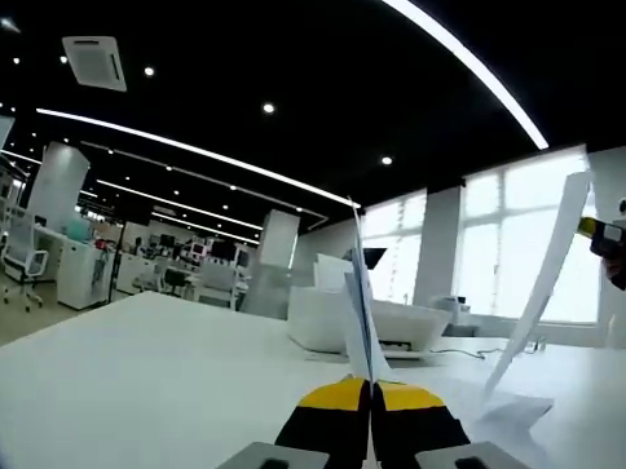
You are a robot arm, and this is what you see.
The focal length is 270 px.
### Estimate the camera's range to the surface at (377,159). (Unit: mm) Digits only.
3840

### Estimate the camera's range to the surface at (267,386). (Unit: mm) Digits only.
317

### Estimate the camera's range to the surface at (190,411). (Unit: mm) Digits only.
197

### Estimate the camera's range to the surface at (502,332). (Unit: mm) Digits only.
2061

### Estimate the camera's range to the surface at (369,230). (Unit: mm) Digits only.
5027

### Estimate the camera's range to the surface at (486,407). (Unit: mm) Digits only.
278

